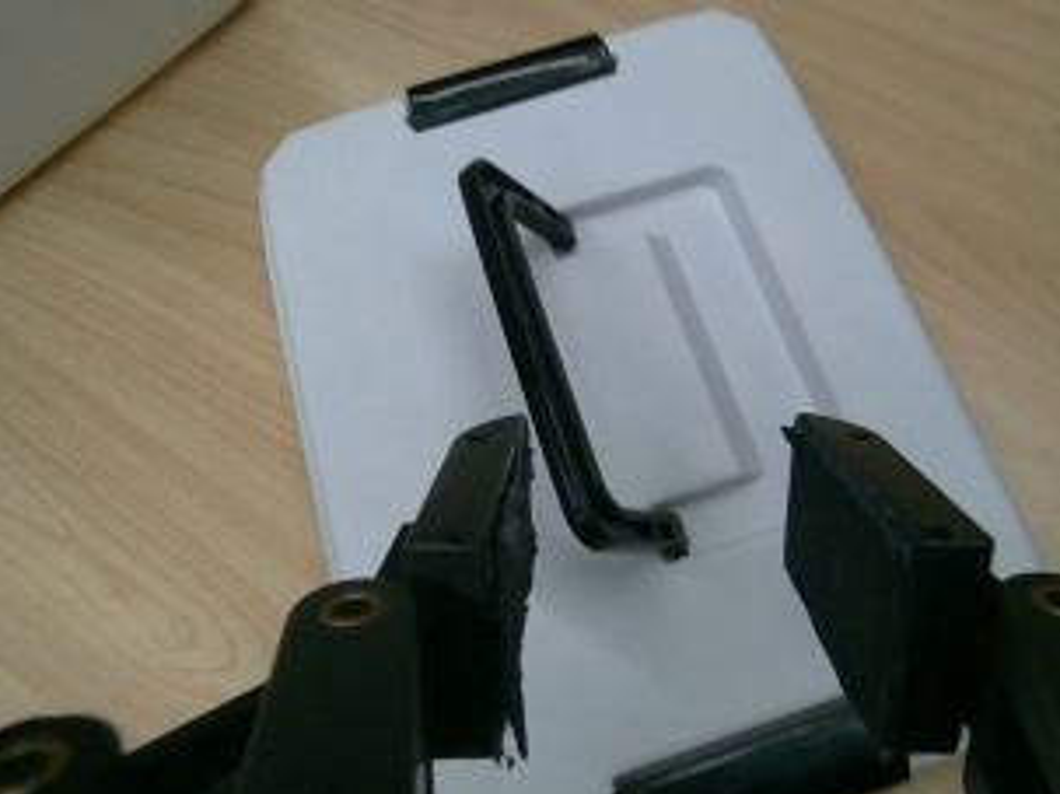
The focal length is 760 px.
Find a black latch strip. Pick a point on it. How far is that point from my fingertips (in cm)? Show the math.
Where the fingertips would meet: pixel (657, 463), depth ≈ 11.2 cm
Black latch strip: pixel (543, 71), depth ≈ 25.6 cm
Ahead = object depth - fingertip depth = 25.6 - 11.2 = 14.4 cm
Right of the fingertips ≈ -2.7 cm
Down from the fingertips ≈ -12.4 cm
Straight-line distance = sqrt(ahead^2 + right^2 + down^2) = sqrt(14.4^2 + (-2.7)^2 + (-12.4)^2) = 19.2 cm
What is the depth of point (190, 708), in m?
0.216
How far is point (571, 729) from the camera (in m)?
0.195
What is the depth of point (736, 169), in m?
0.241
